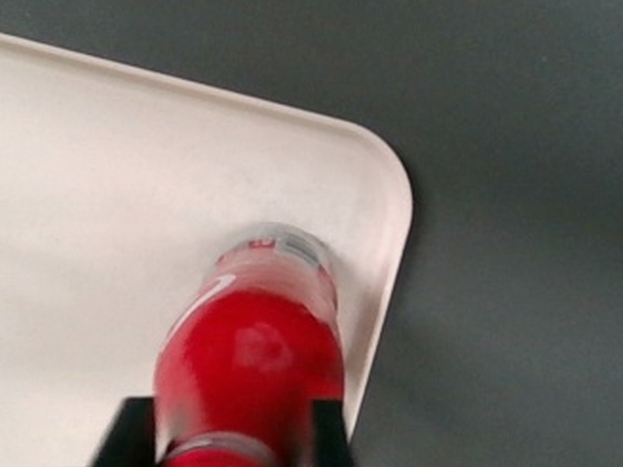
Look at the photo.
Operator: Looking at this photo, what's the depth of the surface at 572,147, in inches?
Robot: 11.8
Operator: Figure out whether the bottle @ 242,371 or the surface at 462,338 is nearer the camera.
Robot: bottle @ 242,371
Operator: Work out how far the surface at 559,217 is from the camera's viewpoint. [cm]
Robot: 30.1
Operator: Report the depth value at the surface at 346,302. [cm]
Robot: 30.3
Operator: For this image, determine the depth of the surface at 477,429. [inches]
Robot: 12.0
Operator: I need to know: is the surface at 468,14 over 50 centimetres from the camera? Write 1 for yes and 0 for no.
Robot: 0
